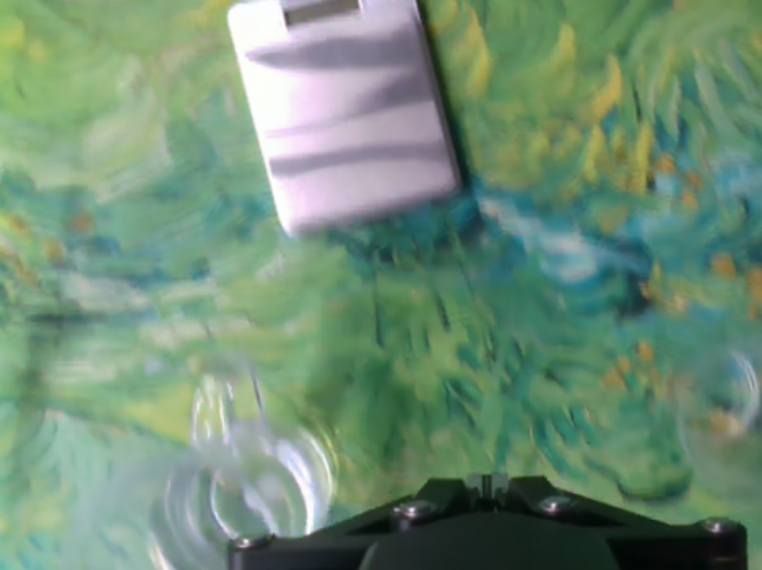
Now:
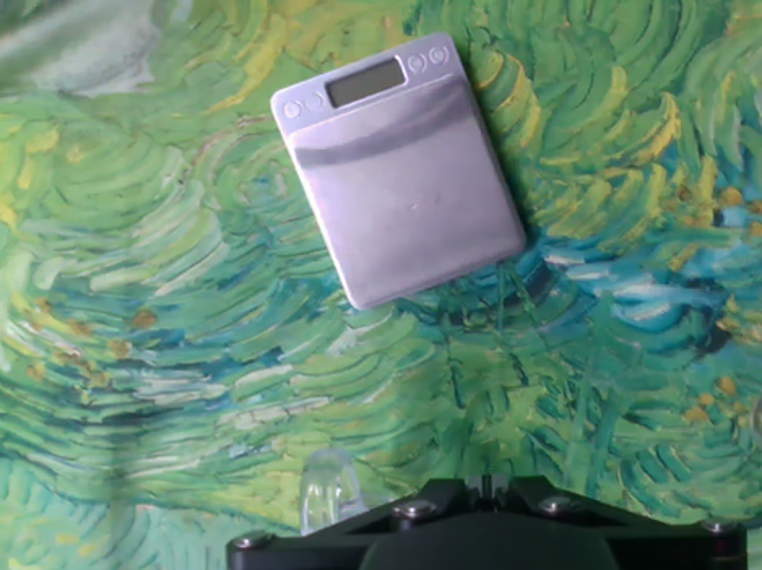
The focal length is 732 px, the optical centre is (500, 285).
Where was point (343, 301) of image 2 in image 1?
[277, 227]
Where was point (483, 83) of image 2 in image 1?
[436, 25]
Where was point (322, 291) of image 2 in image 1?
[257, 215]
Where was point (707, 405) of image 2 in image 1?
[624, 369]
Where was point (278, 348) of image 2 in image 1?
[208, 267]
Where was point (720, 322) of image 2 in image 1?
[644, 287]
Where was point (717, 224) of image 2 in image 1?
[649, 191]
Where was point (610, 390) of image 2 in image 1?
[530, 344]
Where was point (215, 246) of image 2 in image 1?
[160, 158]
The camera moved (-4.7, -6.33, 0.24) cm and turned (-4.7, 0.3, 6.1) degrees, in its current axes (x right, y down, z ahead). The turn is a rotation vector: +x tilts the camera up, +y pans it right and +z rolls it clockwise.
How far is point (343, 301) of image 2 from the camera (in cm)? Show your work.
Match in image 1: (277, 227)
Lens distortion: small
Corrected for the turn = (277, 227) rotated by (4.7, -0.3, -6.1) degrees = (263, 191)
Shift in y = 191 - 301 = -110 px
Pixels from centre = 191 - 285 = -94 px
Depth = (focal length * move down - pixels from centre * move ahead) / shift = (732 * (-6.33) - (-94) * 0.24) / (-110) = (-4633.56 - (-22.56)) / (-110) = -4611 / (-110) = 41.9 cm
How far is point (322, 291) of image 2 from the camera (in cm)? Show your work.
Match in image 1: (257, 215)
Lens distortion: small
Corrected for the turn = (257, 215) rotated by (4.7, -0.3, -6.1) degrees = (241, 181)
Shift in y = 181 - 291 = -110 px
Pixels from centre = 181 - 285 = -104 px
Depth = (focal length * move down - pixels from centre * move ahead) / shift = (732 * (-6.33) - (-104) * 0.24) / (-110) = (-4633.56 - (-24.96)) / (-110) = -4608.6 / (-110) = 41.9 cm
